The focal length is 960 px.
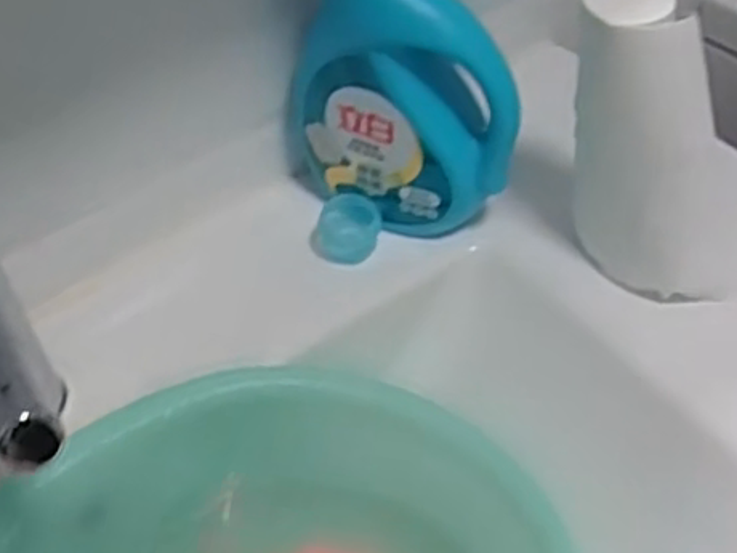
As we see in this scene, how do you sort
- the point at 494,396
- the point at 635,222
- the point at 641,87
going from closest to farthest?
the point at 641,87, the point at 635,222, the point at 494,396

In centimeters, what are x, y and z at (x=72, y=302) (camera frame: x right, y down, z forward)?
(-19.6, 1.7, 63.7)

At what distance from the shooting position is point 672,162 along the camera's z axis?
1.780 feet

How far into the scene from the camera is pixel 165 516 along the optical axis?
59.1 cm

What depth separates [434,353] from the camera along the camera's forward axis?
2.201ft

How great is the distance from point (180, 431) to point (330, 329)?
141 mm

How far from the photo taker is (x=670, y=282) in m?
0.60

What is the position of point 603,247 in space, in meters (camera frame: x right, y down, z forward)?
(0.151, -0.019, 0.625)

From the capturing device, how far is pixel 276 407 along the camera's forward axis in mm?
582

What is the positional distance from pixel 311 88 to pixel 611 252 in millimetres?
219

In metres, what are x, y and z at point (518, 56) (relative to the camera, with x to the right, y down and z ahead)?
(0.130, -0.190, 0.830)

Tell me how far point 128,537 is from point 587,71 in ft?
1.26

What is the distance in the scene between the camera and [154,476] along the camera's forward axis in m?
0.59

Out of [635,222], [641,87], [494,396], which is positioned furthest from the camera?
[494,396]

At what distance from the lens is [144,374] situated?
2.135 feet

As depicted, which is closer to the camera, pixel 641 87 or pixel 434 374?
pixel 641 87

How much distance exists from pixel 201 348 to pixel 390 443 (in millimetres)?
168

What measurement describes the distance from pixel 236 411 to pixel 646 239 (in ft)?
0.88

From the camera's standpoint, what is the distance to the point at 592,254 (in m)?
0.64

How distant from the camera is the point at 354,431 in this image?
579mm

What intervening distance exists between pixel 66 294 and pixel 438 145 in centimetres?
26.3

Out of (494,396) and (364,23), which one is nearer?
(364,23)

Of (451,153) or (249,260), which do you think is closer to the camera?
(451,153)
